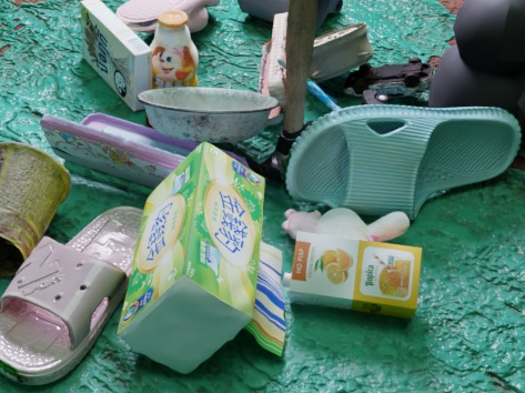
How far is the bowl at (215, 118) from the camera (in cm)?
112.4
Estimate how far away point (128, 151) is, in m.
1.06
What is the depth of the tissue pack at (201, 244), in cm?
93.6
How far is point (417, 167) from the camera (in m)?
1.03
